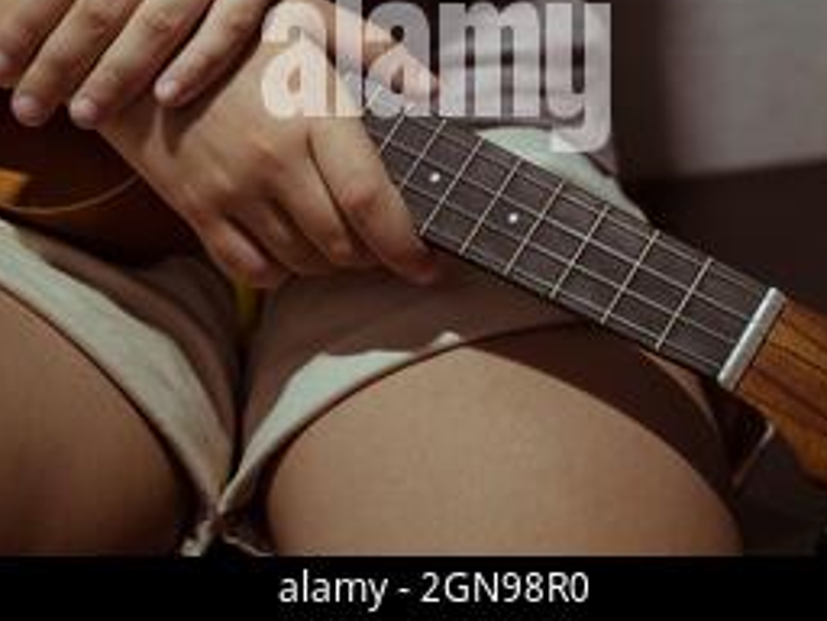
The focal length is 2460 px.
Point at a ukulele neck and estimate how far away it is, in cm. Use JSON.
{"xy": [573, 247], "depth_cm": 90.6}
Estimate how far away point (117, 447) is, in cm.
91.5
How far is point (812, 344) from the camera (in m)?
0.888
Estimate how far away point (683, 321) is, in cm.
89.5
